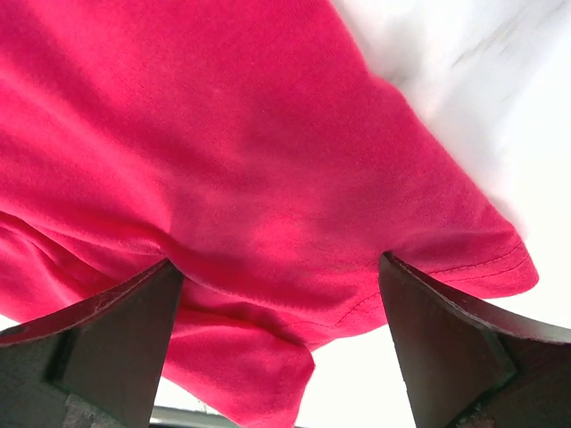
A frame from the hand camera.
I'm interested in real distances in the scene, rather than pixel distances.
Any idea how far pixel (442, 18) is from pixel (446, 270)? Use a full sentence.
The real-world distance between pixel (442, 18) and pixel (446, 270) is approximately 0.089m.
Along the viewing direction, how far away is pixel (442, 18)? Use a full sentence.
The depth of pixel (442, 18) is 0.084m.
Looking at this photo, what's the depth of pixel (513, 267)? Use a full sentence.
Pixel (513, 267) has a depth from the camera of 0.134m.
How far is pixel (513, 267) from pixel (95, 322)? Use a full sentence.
The vector from pixel (513, 267) to pixel (95, 322) has a length of 0.144m.
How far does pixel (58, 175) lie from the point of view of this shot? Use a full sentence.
Pixel (58, 175) appears at a camera distance of 0.112m.
